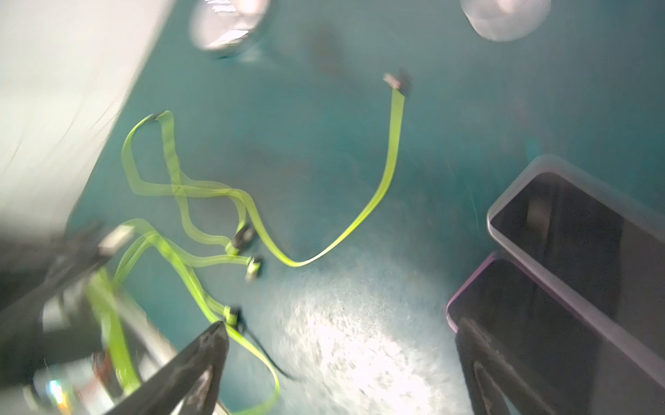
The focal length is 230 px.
**Which is at less depth: pixel (369,55) or pixel (567,48)?**
pixel (567,48)

**Depth of pixel (349,334) from the viewer? In centimetres, please. Round it. Say it as you would aloud.**
twenty-three centimetres

**Who's closer to the camera, pixel (157,248) or pixel (530,195)?**
pixel (530,195)

**Is pixel (466,109) more distant from the camera than 52 centimetres? (Y/N)**
N

**Straight-line distance, pixel (567,48) to pixel (349,334)? In centimetres, please. Round it. Say it as you would aloud.**
thirty-four centimetres

**Find the depth of pixel (576,252). In centimetres, please. Round it. Say it as you would aloud.**
eighteen centimetres

